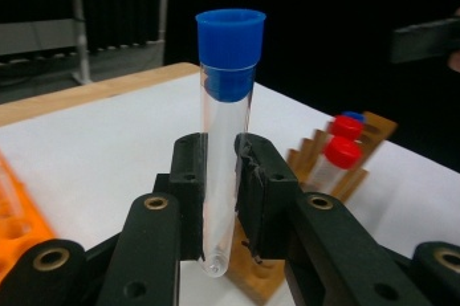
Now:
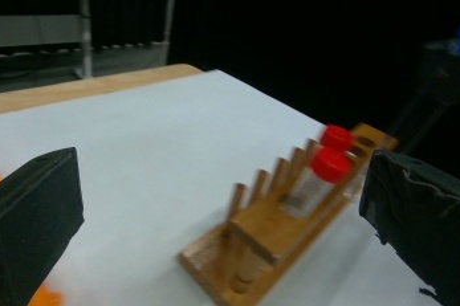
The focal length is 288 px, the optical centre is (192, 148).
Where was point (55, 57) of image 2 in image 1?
[52, 62]
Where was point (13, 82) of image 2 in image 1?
[13, 90]
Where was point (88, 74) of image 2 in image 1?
[86, 78]
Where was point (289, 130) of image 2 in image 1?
[293, 123]
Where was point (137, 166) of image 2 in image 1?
[151, 165]
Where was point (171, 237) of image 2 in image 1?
hidden
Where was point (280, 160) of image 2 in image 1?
[291, 152]
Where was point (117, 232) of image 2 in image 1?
hidden
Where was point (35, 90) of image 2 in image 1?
[43, 97]
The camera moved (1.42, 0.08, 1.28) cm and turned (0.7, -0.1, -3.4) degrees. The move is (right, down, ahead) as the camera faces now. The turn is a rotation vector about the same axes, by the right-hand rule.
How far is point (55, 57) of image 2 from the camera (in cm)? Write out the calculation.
Same point in image 1: (52, 62)
Lens distortion: small
Without the rotation = (52, 62) rotated by (-0.7, 0.1, 3.4) degrees = (58, 58)
Disparity in x = 58 − 55 = 3 px, too small to triangulate
Depth ≈ 200.5 cm
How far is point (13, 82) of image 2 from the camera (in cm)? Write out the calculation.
Same point in image 1: (13, 90)
Lens distortion: small
Without the rotation = (13, 90) rotated by (-0.7, 0.1, 3.4) degrees = (18, 83)
Disparity in x = 18 − 13 = 5 px, too small to triangulate
Depth ≈ 163.2 cm
